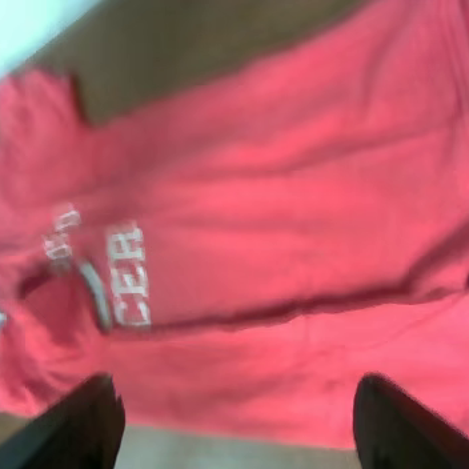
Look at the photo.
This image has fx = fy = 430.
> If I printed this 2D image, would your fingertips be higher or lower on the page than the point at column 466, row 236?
Lower
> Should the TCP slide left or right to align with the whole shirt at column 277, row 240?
right
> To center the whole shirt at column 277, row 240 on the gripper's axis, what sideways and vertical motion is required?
Right 38 mm; down 97 mm
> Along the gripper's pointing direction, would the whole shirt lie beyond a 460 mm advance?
No
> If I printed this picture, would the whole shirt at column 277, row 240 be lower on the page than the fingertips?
No
